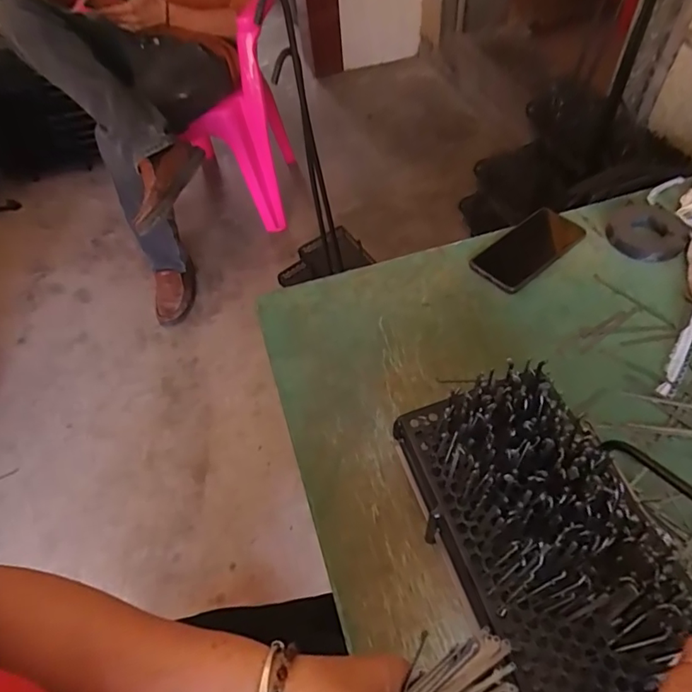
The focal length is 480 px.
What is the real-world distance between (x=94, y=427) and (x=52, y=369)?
276 mm

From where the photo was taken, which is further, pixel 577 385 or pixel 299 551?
pixel 299 551

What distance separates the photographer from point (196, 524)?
1094 millimetres

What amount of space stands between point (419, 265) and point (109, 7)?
3.897 feet

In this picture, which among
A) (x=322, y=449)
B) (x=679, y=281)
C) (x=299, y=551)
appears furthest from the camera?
(x=299, y=551)

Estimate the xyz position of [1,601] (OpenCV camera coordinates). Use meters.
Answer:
(-0.211, 0.157, 0.298)

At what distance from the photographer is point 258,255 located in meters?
1.595

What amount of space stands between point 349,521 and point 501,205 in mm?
1288

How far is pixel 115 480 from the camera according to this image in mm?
1191

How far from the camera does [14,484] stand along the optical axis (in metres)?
1.203

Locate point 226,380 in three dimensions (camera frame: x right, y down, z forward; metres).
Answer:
(-0.332, 0.094, 1.336)

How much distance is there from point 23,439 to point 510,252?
129.8 centimetres

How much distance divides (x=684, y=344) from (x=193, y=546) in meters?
0.997

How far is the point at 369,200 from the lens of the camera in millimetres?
1797

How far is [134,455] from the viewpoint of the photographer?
1214mm

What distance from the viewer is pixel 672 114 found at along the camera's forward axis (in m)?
1.177

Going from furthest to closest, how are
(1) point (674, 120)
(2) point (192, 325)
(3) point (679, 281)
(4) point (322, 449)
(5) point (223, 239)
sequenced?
(5) point (223, 239) > (2) point (192, 325) > (1) point (674, 120) > (3) point (679, 281) > (4) point (322, 449)

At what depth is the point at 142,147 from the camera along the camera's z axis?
110.0 cm

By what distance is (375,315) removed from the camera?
60.9cm

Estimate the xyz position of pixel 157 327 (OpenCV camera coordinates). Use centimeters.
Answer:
(-56.3, -5.5, 143.7)

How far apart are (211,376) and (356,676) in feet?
3.620

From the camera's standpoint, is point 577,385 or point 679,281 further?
point 679,281

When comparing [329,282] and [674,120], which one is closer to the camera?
[329,282]
